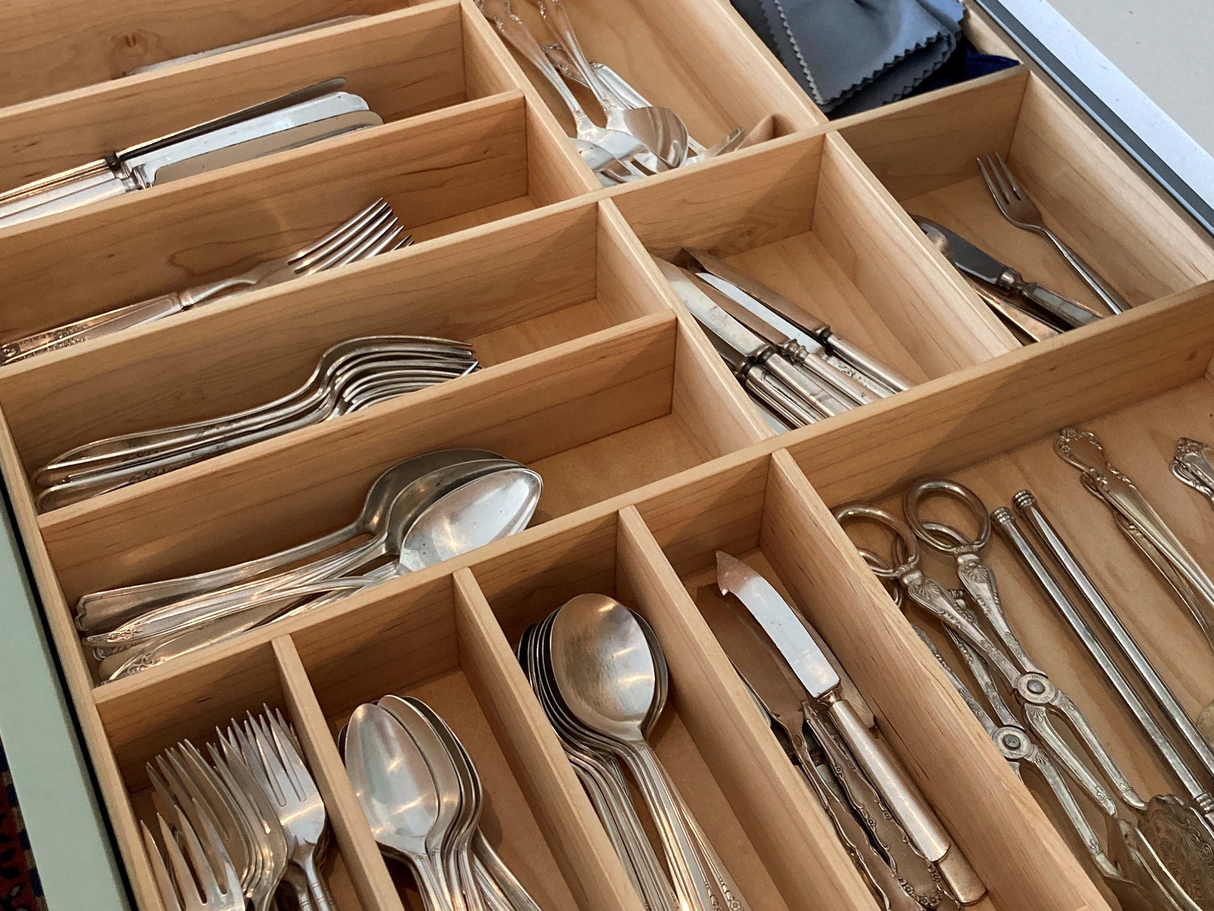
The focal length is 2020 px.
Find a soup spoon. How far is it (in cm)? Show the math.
Location: (287, 557)
Edge pixels: (81, 628), (493, 452)
Span in pixels = sqrt((493 - 81)^2 + (628 - 452)^2) = 448 px
True span: about 17.6 cm
Distance = focal length * true span / span in pixels = 2020 * 17.6 / 448 = 79.4 cm
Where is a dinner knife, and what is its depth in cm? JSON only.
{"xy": [113, 164], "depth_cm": 90.8}
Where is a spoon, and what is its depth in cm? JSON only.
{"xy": [621, 718], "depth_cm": 75.5}
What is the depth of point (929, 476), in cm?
83.4
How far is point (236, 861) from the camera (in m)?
0.711
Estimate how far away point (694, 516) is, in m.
0.783
